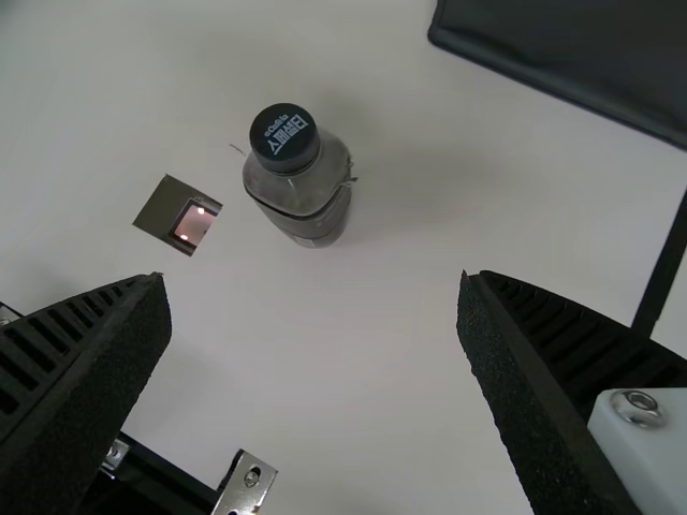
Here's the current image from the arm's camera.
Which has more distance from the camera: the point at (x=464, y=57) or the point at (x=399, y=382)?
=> point at (x=464, y=57)
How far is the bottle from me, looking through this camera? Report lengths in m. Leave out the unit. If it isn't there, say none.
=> 0.275
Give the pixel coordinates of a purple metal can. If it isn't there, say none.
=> none
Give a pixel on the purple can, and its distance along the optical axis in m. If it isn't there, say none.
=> none
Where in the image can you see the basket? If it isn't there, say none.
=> none
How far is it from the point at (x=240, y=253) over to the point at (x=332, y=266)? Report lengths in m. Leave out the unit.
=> 0.088
